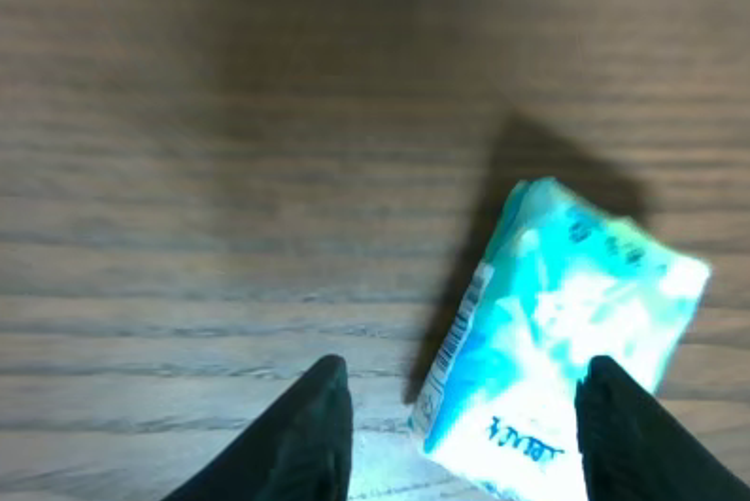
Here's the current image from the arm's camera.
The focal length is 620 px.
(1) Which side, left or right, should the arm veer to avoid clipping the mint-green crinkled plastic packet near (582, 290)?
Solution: left
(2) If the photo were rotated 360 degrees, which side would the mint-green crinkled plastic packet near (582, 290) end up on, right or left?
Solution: right
